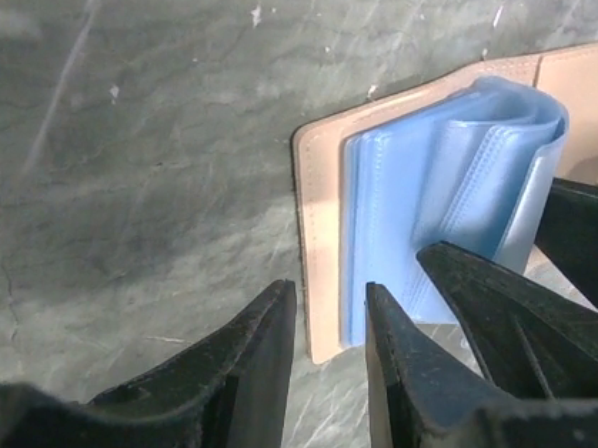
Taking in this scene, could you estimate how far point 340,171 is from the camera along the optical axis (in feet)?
0.57

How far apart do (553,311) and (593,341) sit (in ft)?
0.04

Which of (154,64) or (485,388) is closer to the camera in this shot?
(485,388)

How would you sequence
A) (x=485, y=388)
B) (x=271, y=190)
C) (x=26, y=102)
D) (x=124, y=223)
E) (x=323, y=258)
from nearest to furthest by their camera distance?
1. (x=485, y=388)
2. (x=26, y=102)
3. (x=124, y=223)
4. (x=271, y=190)
5. (x=323, y=258)

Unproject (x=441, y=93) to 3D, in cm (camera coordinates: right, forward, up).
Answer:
(4.8, 18.5, 4.4)

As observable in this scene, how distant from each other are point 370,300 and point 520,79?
128mm

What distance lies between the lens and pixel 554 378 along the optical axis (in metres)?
0.15

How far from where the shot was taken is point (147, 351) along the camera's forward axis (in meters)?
0.17

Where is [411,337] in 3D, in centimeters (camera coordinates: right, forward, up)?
(2.1, 10.0, -2.1)

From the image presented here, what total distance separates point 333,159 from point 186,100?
5.1 centimetres

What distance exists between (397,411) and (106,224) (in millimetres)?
97

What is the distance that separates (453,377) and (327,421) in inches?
7.23

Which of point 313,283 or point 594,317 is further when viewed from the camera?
point 313,283

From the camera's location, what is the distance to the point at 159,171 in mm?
143

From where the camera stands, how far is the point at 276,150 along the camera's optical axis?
16.0 centimetres

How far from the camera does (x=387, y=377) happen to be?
0.276 ft

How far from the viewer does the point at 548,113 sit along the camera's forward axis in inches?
6.58

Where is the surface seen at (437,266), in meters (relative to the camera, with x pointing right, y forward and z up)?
(0.046, 0.184, -0.014)

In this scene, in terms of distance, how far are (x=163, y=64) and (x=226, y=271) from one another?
67mm

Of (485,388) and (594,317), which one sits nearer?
(485,388)

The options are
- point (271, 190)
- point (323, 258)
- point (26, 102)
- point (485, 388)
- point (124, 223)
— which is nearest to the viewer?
point (485, 388)

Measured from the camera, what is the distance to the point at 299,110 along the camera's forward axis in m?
0.16

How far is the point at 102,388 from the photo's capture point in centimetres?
16.8
